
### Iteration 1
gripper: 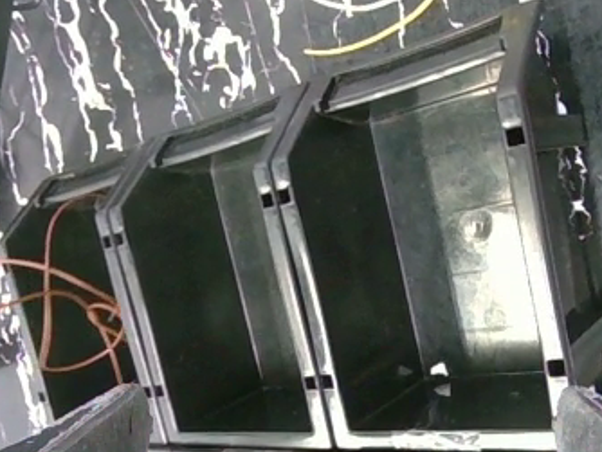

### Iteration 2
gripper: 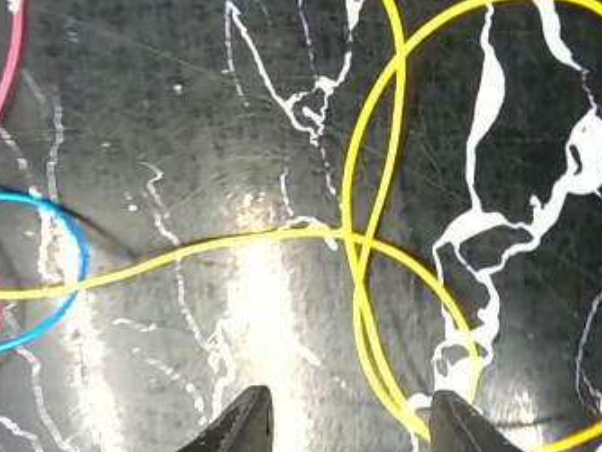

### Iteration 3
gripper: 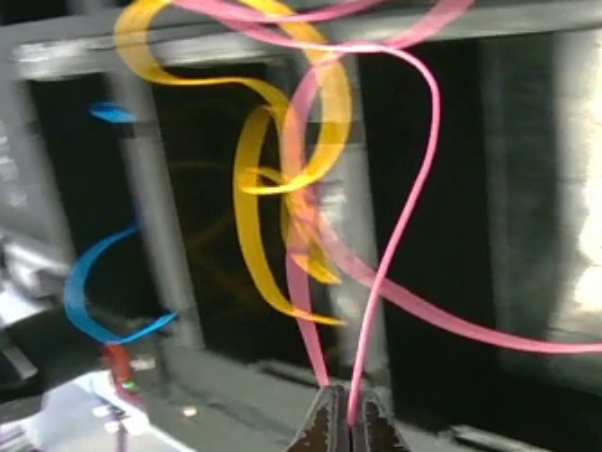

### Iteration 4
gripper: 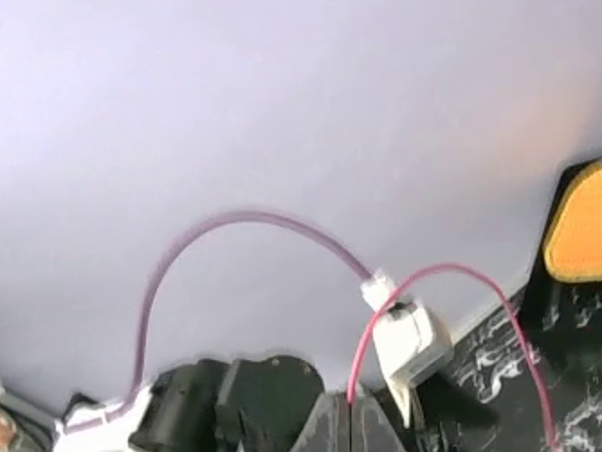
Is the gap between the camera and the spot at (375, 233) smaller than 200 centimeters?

Yep.

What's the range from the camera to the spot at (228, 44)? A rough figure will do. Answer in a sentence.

The distance between the lens and the spot at (228, 44) is 77 centimeters.

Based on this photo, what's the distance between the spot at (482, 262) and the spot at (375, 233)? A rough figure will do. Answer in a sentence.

The segment joining the spot at (482, 262) and the spot at (375, 233) has a length of 17 centimeters.

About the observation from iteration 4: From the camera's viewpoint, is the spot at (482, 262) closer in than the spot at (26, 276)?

Nope.

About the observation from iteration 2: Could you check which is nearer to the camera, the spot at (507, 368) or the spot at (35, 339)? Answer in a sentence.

Between the spot at (507, 368) and the spot at (35, 339), the one closer to the camera is the spot at (507, 368).

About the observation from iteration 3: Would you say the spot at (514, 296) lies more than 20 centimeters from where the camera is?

Yep.

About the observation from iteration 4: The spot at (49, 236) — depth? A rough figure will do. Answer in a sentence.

From the lens, the spot at (49, 236) is about 82 centimeters away.

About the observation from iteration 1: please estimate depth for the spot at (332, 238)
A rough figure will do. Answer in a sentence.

Measured from the camera, the spot at (332, 238) is 34 centimeters away.

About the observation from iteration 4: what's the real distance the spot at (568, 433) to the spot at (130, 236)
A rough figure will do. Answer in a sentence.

Between the spot at (568, 433) and the spot at (130, 236), the distance is 54 centimeters.

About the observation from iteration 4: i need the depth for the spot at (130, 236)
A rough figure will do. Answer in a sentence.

The z-distance from the camera to the spot at (130, 236) is 84 centimeters.

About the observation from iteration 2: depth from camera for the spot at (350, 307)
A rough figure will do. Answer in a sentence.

Relative to the camera, the spot at (350, 307) sits at a depth of 20 centimeters.

